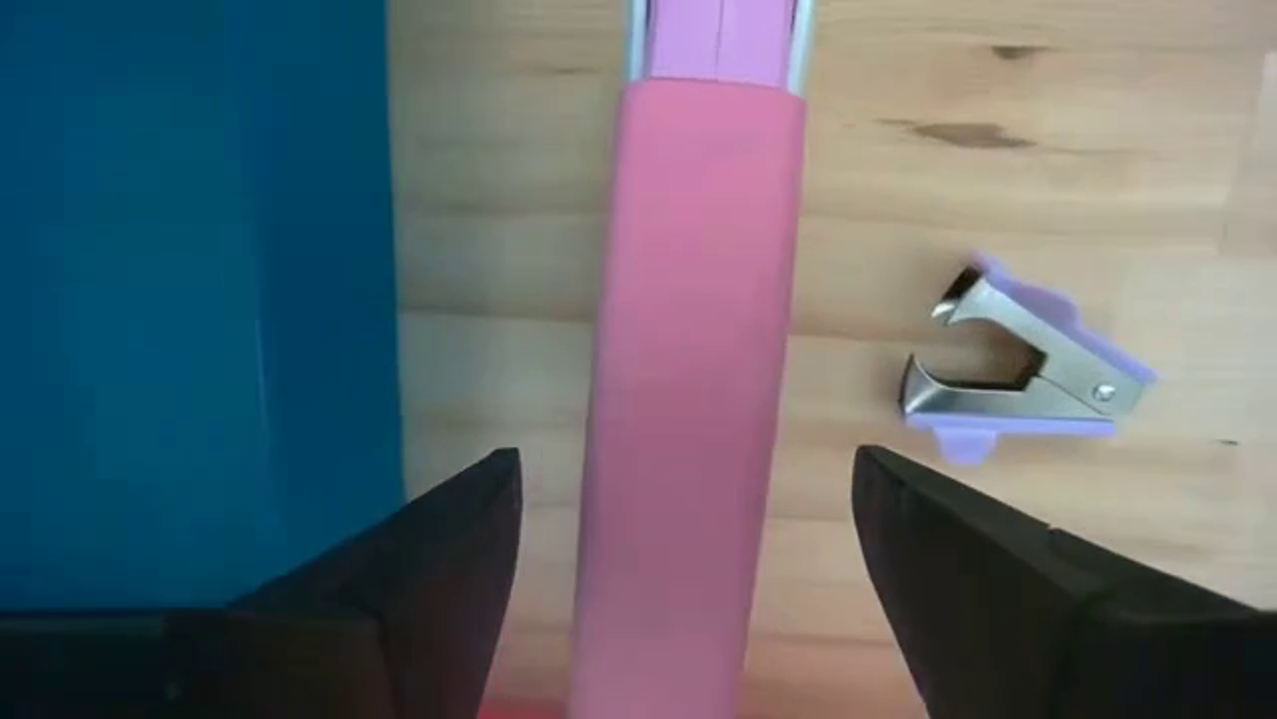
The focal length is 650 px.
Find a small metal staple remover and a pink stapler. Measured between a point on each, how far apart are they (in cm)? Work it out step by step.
Small metal staple remover: at (1076, 380), depth ≈ 15.1 cm
Pink stapler: at (695, 342), depth ≈ 11.5 cm
Offset across the image ≈ 9.4 cm
Depth offset = 15.1 − 11.5 = 3.6 cm
Straight-line distance = √(offset across the image² + depth offset²) = √(9.4² + 3.6²) = 10.1 cm
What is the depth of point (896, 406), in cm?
16.9
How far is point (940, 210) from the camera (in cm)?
15.8
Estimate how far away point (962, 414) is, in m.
0.15
